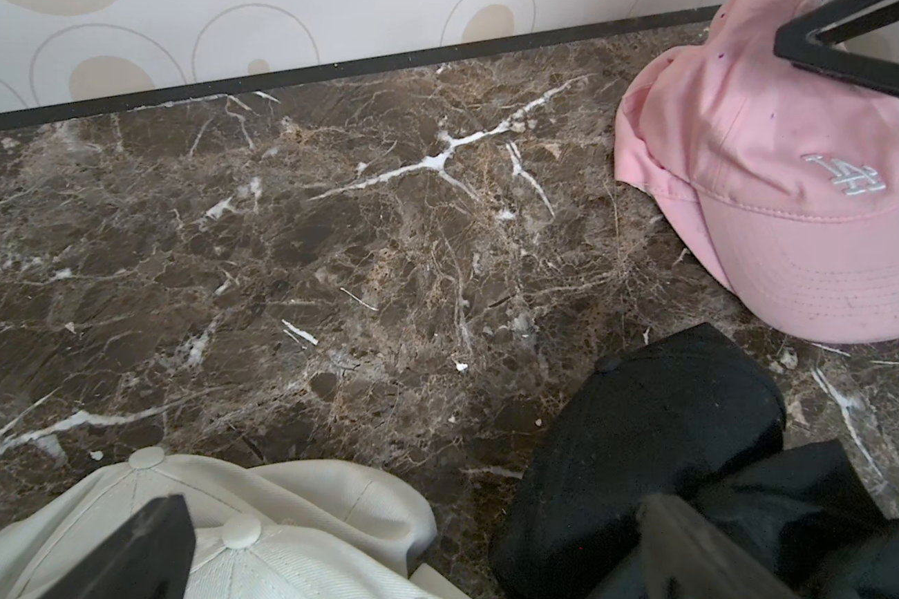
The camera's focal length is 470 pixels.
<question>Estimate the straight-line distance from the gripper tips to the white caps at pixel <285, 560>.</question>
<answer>Roughly 4.0 in.</answer>
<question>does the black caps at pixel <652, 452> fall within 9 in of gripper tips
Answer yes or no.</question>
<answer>Yes.</answer>
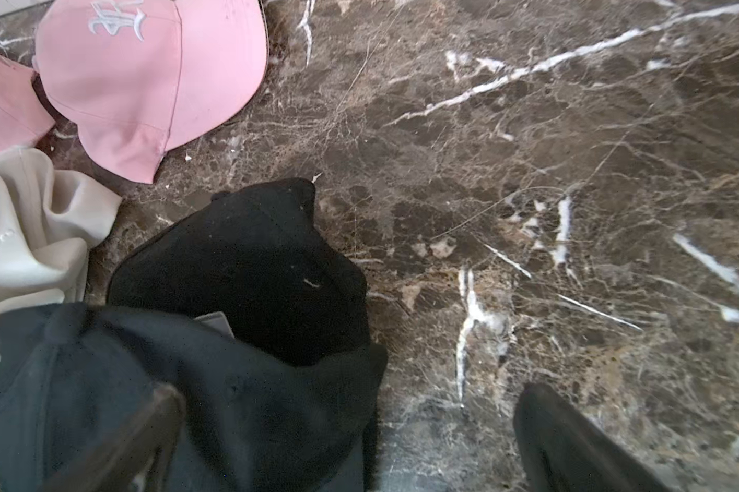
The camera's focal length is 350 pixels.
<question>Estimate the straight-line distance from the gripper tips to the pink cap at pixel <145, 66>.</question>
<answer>Roughly 12.4 in.</answer>
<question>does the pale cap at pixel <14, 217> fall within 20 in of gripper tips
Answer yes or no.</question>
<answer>Yes.</answer>
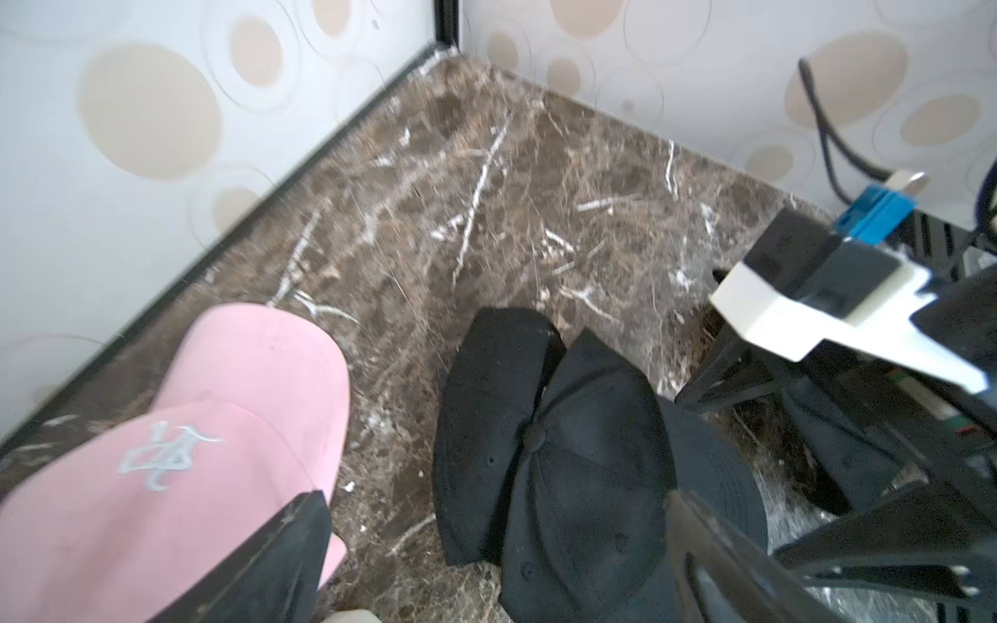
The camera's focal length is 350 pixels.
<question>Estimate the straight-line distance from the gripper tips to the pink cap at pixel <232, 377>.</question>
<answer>Roughly 10.5 in.</answer>
